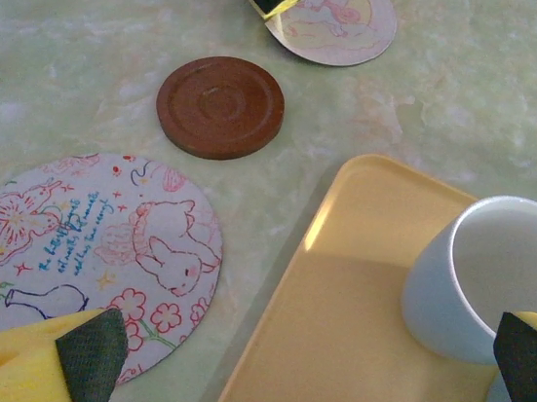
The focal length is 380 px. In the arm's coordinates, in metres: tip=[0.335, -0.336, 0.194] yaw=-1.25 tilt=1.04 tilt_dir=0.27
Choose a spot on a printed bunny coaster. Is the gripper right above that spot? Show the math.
Printed bunny coaster: at (100, 236)
Going straight down, the gripper lands at: (281, 368)
Gap right in the picture ≈ -0.135 m
Gap up in the picture ≈ 0.083 m
Picture right, in the arm's axes = (cos(yaw), sin(yaw)) = (cos(-1.25), sin(-1.25)) = (0.315, -0.949)
Picture up, in the arm's axes = (-sin(yaw), cos(yaw)) = (0.949, 0.315)
Move = gap right × picture right + gap up × picture up = -0.135 × (0.315, -0.949) + 0.083 × (0.949, 0.315) = (0.036, 0.154) m
New position = tip + move = (0.335, -0.336) + (0.036, 0.154) = (0.371, -0.182) m
Length of the move = √(0.036² + 0.154²) = 0.158 m
Lined up (within 0.02 m)? 0.158 ≥ 0.02, so no
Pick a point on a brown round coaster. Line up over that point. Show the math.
Brown round coaster: at (218, 105)
Going straight down, the gripper lands at: (281, 368)
Gap right in the picture ≈ -0.066 m
Gap up in the picture ≈ 0.207 m
Picture right, in the arm's axes = (cos(yaw), sin(yaw)) = (cos(-1.25), sin(-1.25)) = (0.315, -0.949)
Picture up, in the arm's axes = (-sin(yaw), cos(yaw)) = (0.949, 0.315)
Move = gap right × picture right + gap up × picture up = -0.066 × (0.315, -0.949) + 0.207 × (0.949, 0.315) = (0.176, 0.128) m
New position = tip + move = (0.335, -0.336) + (0.176, 0.128) = (0.511, -0.208) m
Length of the move = √(0.176² + 0.128²) = 0.218 m
Lined up already (within 0.02 m)? 0.218 ≥ 0.02, so no
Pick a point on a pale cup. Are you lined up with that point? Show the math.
Pale cup: at (509, 279)
Going straight down, the gripper lands at: (281, 368)
Gap right in the picture ≈ 0.138 m
Gap up in the picture ≈ 0.050 m
Picture right, in the arm's axes = (cos(yaw), sin(yaw)) = (cos(-1.25), sin(-1.25)) = (0.315, -0.949)
Picture up, in the arm's axes = (-sin(yaw), cos(yaw)) = (0.949, 0.315)
Move = gap right × picture right + gap up × picture up = 0.138 × (0.315, -0.949) + 0.050 × (0.949, 0.315) = (0.091, -0.115) m
New position = tip + move = (0.335, -0.336) + (0.091, -0.115) = (0.426, -0.451) m
Length of the move = √(0.091² + (-0.115)²) = 0.147 m
Lined up (within 0.02 m)? 0.147 ≥ 0.02, so no
